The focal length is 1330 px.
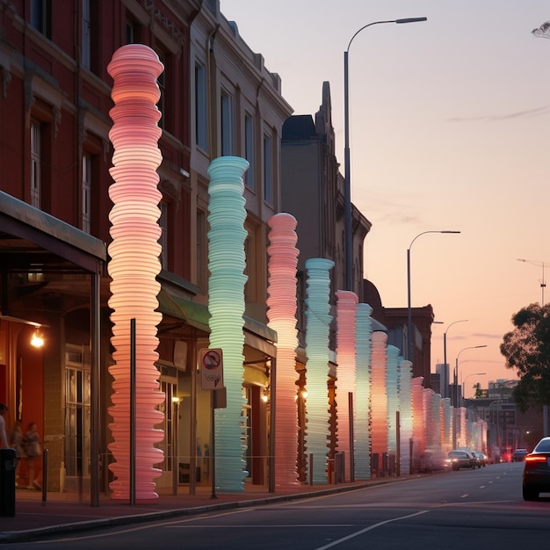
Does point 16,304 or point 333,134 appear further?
point 333,134

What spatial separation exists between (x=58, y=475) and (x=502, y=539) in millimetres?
12066

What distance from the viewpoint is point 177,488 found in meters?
29.4

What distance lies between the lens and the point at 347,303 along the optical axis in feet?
146

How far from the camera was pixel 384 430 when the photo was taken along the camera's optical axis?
176 ft

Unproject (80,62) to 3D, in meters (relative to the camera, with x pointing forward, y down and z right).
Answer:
(29.09, -4.65, -4.26)

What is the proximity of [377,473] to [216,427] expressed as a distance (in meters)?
21.9

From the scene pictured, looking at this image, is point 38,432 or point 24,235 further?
point 38,432

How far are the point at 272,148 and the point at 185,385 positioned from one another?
1426 cm

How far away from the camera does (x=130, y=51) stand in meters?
25.5

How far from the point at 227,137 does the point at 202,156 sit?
12.5 feet

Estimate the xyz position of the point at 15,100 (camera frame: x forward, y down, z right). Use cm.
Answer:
(2567, -337, -502)

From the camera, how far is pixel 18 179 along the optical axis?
2545 cm

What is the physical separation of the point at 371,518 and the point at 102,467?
7816 mm

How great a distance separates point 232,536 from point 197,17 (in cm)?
2458

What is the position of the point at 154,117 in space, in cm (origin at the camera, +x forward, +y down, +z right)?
(2569, -305, -234)

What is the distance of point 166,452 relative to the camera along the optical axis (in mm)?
35781

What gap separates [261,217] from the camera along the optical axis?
46.1 m

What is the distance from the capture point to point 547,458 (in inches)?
1070

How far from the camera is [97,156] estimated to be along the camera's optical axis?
3050 centimetres

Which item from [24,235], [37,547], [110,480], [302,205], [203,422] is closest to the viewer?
[37,547]

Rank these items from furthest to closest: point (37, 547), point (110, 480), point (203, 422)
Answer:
1. point (203, 422)
2. point (110, 480)
3. point (37, 547)

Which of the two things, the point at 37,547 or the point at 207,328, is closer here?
the point at 37,547
